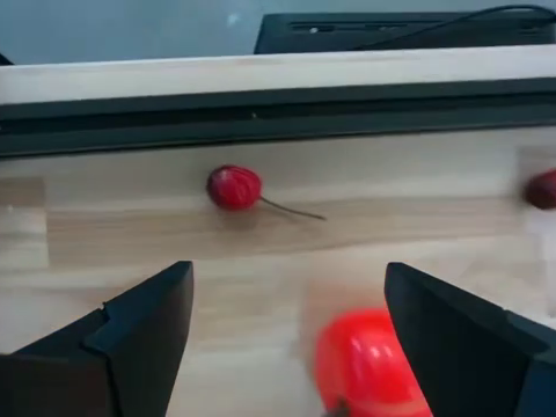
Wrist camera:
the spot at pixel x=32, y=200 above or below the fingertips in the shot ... above
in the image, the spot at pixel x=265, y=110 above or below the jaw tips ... above
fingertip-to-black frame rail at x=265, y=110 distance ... 8.1 cm
